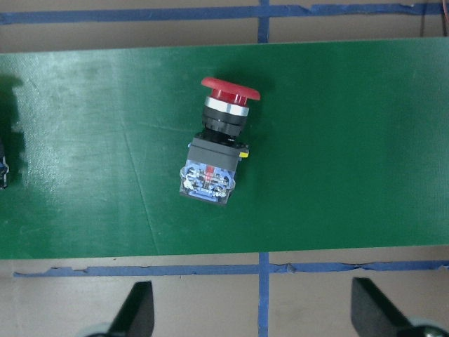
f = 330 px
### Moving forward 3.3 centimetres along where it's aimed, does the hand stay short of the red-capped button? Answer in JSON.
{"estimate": true}

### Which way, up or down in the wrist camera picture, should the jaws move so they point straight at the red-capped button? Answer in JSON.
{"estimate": "up"}

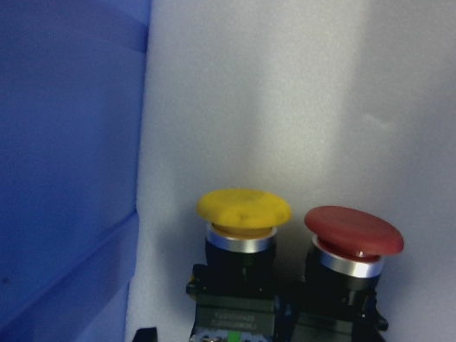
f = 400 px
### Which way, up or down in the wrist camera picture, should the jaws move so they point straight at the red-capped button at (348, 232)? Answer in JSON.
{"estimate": "up"}

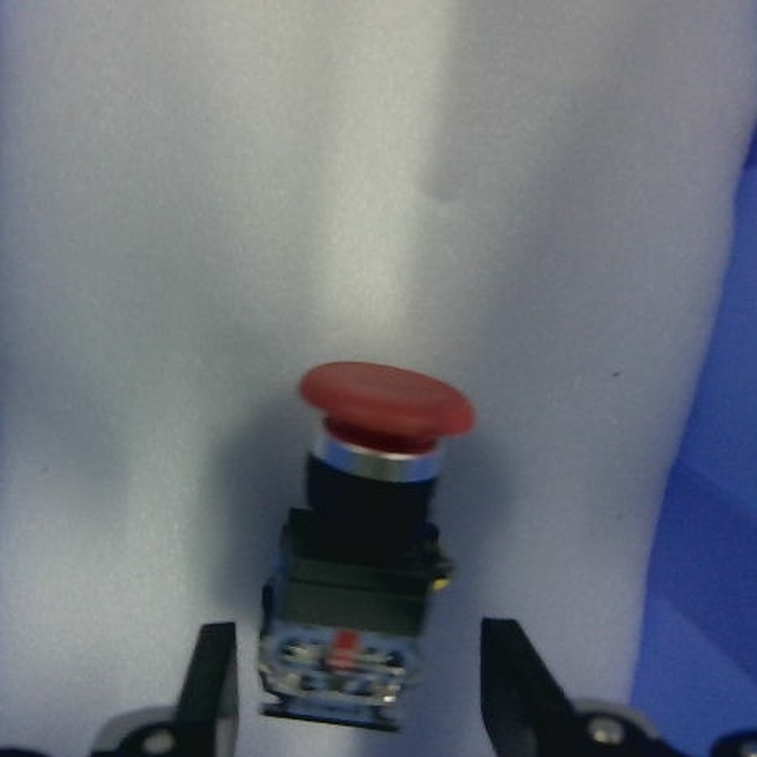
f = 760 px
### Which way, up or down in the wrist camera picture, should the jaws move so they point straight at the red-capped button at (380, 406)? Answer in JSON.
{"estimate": "up"}

